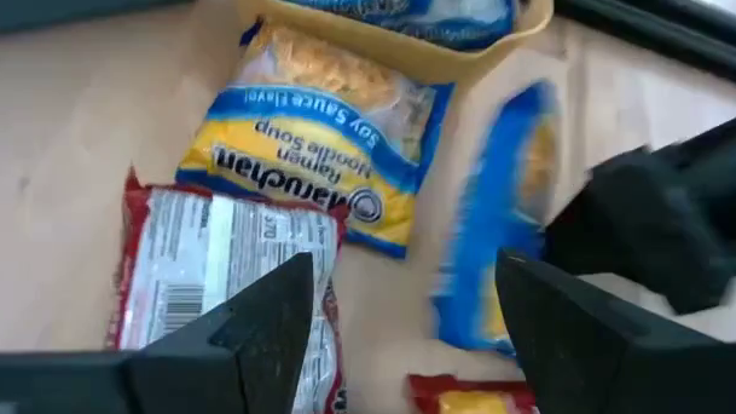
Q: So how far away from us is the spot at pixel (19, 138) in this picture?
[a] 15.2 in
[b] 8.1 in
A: [b] 8.1 in
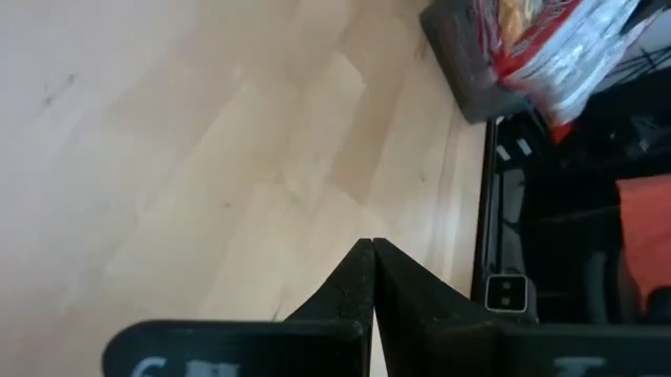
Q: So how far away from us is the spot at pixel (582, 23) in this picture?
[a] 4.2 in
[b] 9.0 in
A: [b] 9.0 in
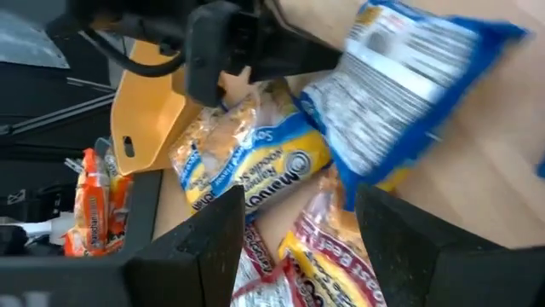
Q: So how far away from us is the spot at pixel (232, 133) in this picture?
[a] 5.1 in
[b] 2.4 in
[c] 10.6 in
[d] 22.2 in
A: [c] 10.6 in
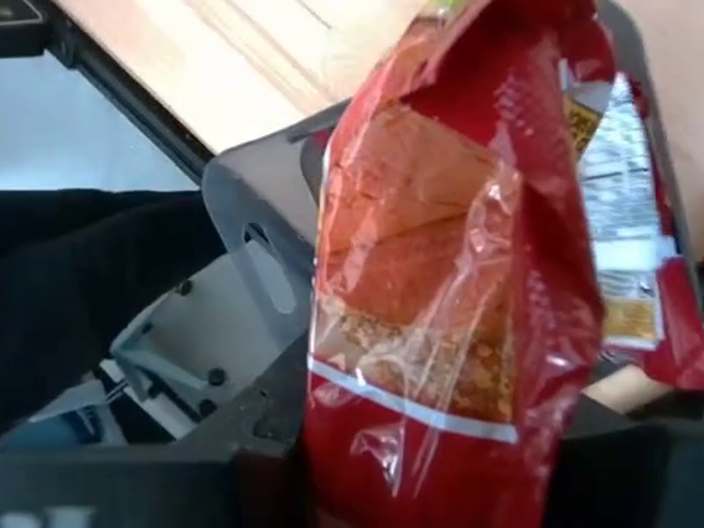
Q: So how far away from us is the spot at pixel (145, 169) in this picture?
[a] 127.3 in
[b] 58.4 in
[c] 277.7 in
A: [b] 58.4 in
